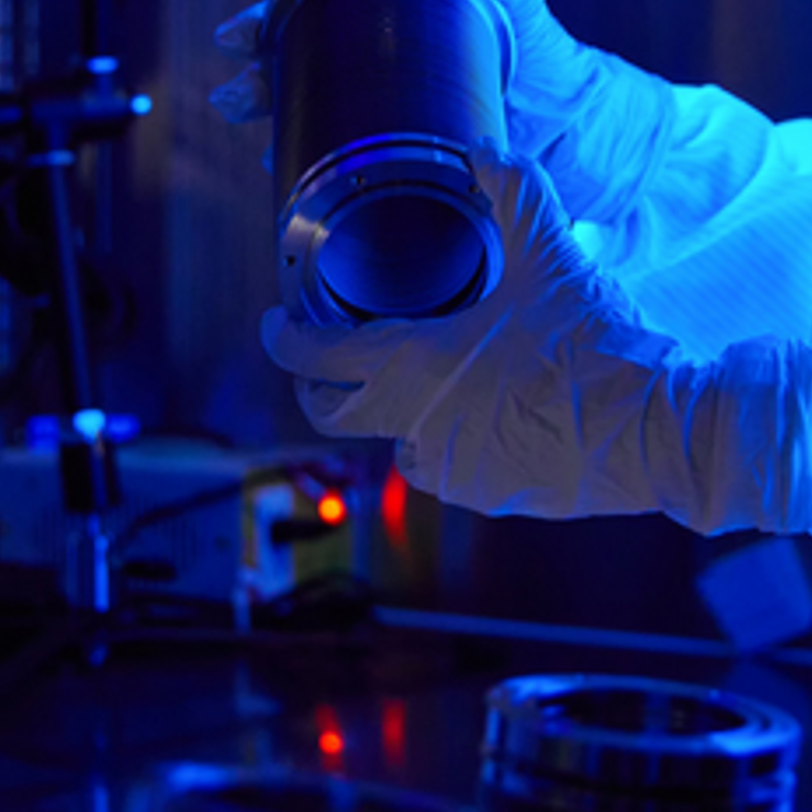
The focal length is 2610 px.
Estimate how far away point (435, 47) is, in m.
0.974
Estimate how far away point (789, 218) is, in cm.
128.8
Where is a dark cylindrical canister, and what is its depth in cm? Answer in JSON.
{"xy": [383, 131], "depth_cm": 93.4}
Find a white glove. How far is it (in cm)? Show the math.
Pixel: (565, 390)
Edges: (264, 320), (803, 453)
Size in pixels = √((803 − 264)² + (453 − 320)²) = 555 px
Actual size ≈ 23.0 cm
Depth = focal length × actual size ÷ size in pixels = 2610 × 23.0 ÷ 555 = 108.2 cm
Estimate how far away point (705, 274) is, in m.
1.270
